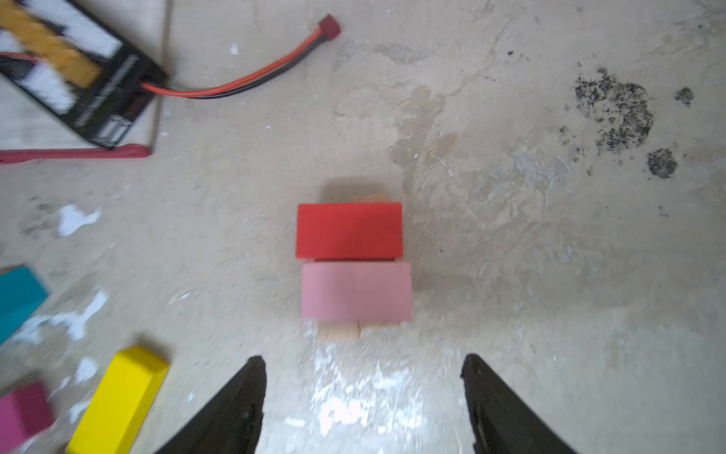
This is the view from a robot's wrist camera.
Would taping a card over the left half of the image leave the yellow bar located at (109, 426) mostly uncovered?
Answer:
no
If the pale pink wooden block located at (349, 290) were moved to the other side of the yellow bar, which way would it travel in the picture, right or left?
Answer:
left
